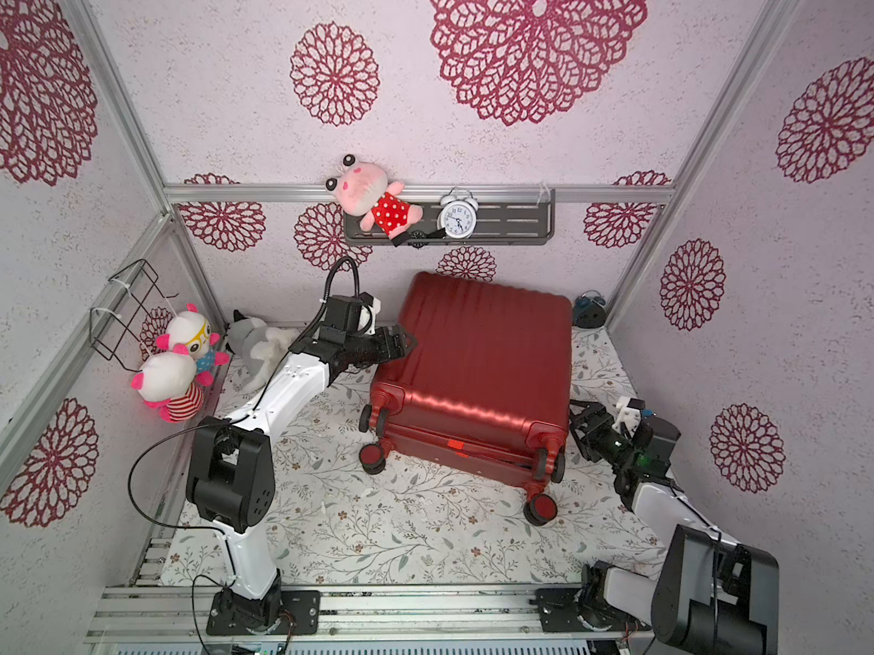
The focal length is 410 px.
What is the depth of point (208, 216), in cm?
100.3
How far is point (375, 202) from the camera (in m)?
0.87
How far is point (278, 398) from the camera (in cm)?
55.6
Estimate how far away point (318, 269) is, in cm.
112.7
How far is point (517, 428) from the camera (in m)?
0.77
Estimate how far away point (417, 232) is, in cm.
95.6
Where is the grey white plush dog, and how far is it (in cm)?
(249, 338), 107.6 cm
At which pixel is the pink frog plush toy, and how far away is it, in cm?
(368, 194), 84.9 cm
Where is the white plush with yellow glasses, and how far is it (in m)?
(188, 333), 0.952 m
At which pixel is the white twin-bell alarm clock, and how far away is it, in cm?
(459, 210), 92.1 cm
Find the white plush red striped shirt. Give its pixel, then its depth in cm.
(164, 380), 86.7 cm
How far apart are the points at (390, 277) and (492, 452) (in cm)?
58.3
